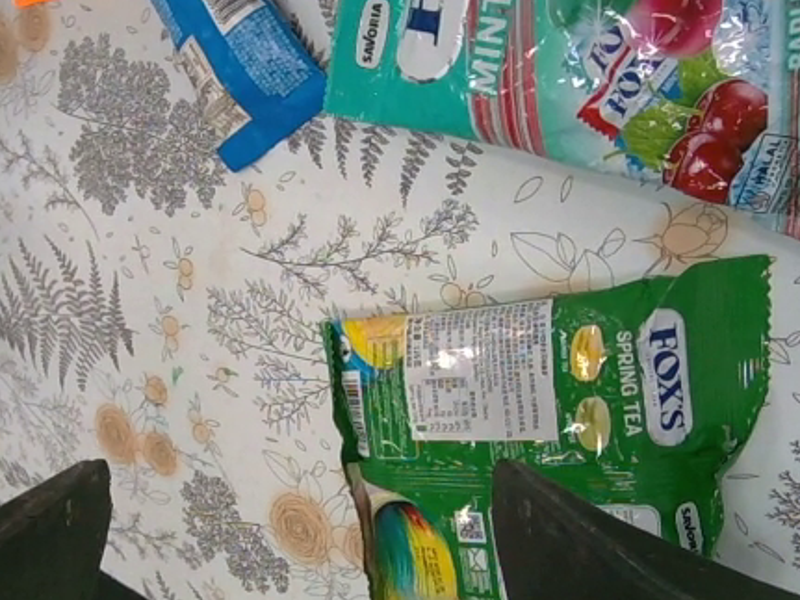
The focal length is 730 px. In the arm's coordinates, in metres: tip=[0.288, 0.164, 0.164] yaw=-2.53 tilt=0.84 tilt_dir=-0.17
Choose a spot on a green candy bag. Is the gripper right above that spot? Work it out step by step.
Green candy bag: pixel (628, 391)
Going straight down, the gripper lands at: (545, 343)
Gap right in the picture ≈ 0.029 m
Gap up in the picture ≈ -0.011 m
Picture right, in the arm's axes = (cos(yaw), sin(yaw)) = (cos(-2.53), sin(-2.53)) = (-0.819, -0.574)
Picture up, in the arm's axes = (-sin(yaw), cos(yaw)) = (0.574, -0.819)
Move = gap right * picture right + gap up * picture up = 0.029 * (-0.819, -0.574) + (-0.011) * (0.574, -0.819) = (-0.030, -0.008) m
Goal = tip + move = (0.288, 0.164) + (-0.030, -0.008) = (0.258, 0.156) m
Distance to move = sqrt((-0.030)^2 + (-0.008)^2) = 0.031 m
Lined up (within 0.02 m)? 0.031 >= 0.02, so no
